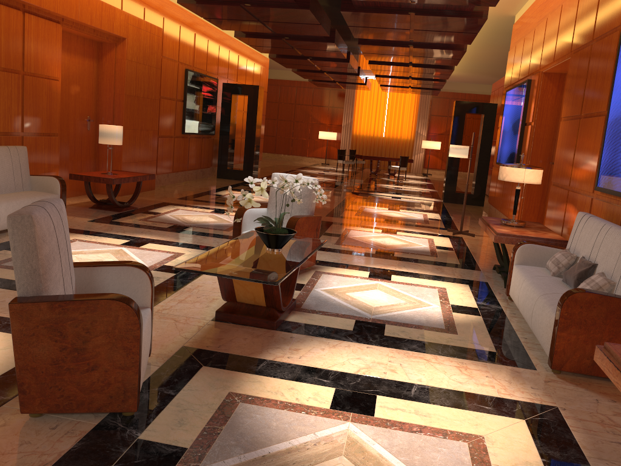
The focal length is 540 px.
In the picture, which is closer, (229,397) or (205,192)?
(229,397)

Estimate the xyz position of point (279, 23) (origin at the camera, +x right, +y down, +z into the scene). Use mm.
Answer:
(-545, -3337, 9568)

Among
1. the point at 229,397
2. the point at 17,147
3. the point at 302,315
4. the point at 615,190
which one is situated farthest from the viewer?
the point at 17,147

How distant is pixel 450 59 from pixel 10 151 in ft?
29.5

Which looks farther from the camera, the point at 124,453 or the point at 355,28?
the point at 355,28

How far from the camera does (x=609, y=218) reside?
189 inches

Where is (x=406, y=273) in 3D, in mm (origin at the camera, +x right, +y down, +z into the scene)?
(1043, 682, 5869)

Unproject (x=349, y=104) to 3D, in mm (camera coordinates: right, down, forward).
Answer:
(1799, -4938, 24713)

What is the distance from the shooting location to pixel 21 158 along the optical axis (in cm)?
675

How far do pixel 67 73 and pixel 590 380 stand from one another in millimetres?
8293

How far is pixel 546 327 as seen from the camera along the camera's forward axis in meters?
3.72

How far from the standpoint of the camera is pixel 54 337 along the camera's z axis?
95.9 inches

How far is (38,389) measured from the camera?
2.46 metres

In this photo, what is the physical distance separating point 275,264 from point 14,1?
549cm

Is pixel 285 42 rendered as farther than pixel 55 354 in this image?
Yes

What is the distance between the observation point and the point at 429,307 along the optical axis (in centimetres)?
474

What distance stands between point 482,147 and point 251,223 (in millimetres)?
8956

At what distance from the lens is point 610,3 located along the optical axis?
538 cm

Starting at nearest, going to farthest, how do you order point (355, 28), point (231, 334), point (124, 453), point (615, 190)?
point (124, 453) < point (231, 334) < point (615, 190) < point (355, 28)

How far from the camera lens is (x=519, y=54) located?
9941 millimetres

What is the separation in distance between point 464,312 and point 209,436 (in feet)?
9.39

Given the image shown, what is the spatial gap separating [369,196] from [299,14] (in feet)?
18.5

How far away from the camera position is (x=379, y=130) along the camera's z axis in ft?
81.1
